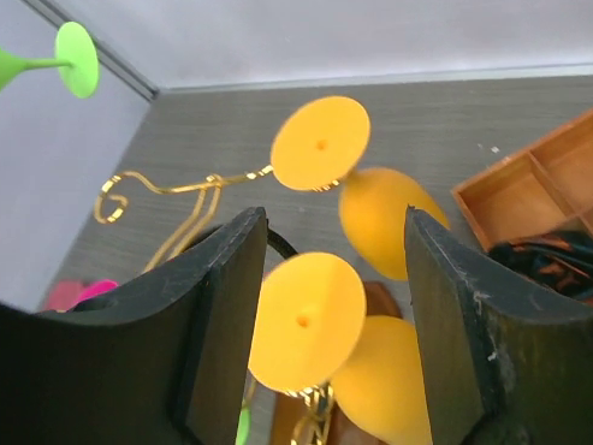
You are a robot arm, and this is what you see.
Is the gap between the fingertips and the wooden tray located at 589,177 smaller than 79 cm? Answer yes or no.
Yes
